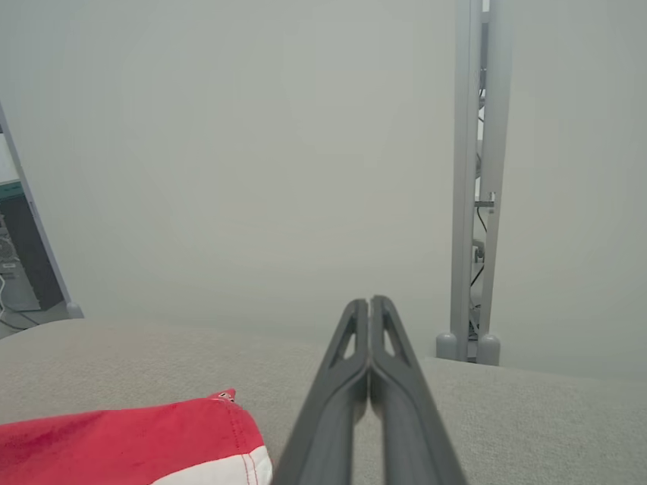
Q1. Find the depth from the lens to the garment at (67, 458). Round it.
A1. 0.24 m

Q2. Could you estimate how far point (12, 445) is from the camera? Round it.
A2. 0.24 m

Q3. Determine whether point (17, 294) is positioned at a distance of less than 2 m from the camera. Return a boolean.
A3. true

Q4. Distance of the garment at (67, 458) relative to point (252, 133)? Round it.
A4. 0.57 m

